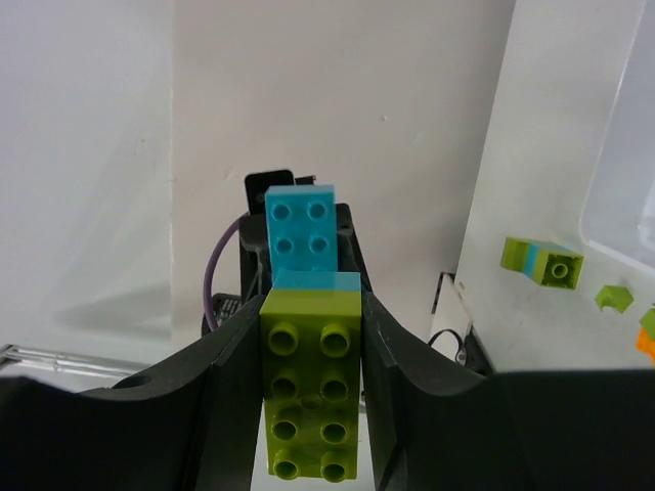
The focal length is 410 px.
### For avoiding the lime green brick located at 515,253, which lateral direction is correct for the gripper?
Left

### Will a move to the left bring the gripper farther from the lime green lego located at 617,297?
Yes

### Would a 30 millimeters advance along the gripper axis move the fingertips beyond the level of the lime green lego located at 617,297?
No

